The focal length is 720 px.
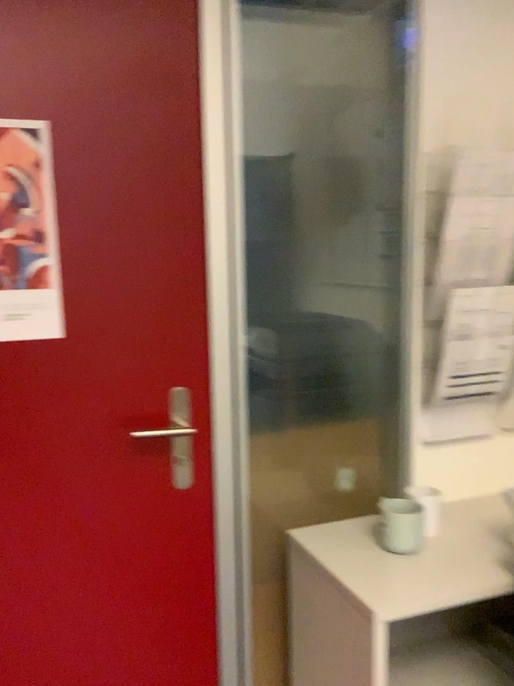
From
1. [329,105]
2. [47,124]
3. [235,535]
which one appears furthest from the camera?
[329,105]

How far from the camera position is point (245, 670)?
1.86m

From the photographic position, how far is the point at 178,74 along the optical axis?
4.95 ft

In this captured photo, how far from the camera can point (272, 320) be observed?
1792 mm

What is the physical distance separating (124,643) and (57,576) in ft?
0.76

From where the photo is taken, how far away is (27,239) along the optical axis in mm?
1438

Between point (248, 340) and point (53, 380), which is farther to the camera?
point (248, 340)

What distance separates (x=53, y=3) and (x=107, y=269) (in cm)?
51

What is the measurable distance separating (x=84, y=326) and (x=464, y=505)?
3.37 feet

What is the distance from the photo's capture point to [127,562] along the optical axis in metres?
1.60

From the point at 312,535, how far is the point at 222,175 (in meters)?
0.85

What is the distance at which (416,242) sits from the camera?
5.76 feet

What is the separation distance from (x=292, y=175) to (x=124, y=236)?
19.4 inches

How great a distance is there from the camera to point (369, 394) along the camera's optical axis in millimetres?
1951

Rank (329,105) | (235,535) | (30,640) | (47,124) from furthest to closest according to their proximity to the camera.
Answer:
(329,105)
(235,535)
(30,640)
(47,124)

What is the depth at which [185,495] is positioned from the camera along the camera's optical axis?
163cm

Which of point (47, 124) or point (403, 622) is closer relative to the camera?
point (47, 124)

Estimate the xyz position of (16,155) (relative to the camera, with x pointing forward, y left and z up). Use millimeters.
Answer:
(1414, 465, 362)

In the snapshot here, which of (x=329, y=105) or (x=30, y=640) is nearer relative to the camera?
(x=30, y=640)

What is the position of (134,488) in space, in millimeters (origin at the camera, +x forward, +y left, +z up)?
(1587, 270, -321)

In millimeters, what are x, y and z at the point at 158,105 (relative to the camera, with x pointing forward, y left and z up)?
(1502, 204, 490)

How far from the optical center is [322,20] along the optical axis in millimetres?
2084

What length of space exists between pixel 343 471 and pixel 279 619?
427 mm
